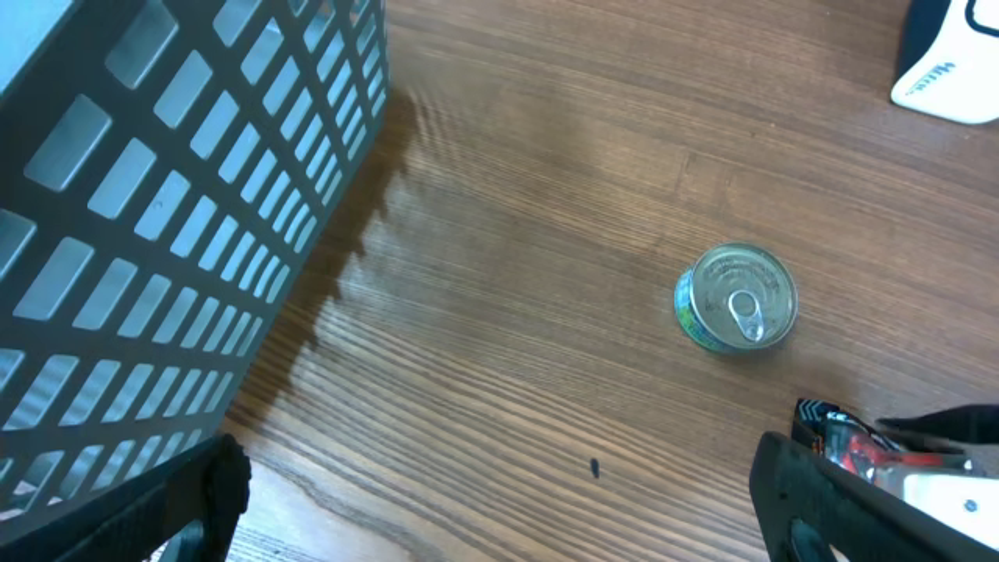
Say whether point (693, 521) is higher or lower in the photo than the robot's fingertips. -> lower
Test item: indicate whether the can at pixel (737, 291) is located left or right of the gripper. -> right
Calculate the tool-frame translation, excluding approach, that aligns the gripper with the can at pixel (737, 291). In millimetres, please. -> 163 to the right, 85 down
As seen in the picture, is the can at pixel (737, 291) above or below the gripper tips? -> above
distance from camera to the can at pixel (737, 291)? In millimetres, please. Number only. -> 346
